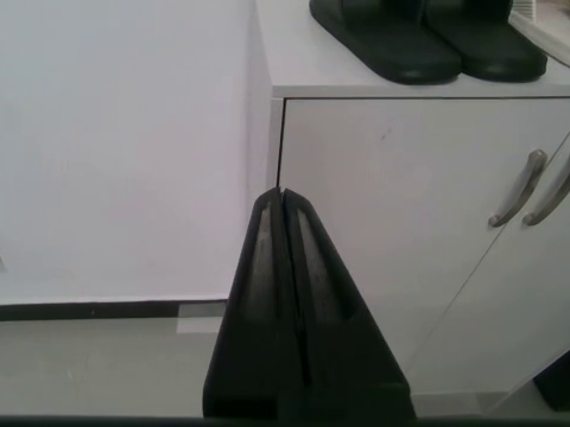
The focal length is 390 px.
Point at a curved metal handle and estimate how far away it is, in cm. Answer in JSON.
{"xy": [538, 158], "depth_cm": 30.7}
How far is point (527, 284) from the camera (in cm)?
44.9
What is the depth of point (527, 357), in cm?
60.1
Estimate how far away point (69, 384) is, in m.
0.797
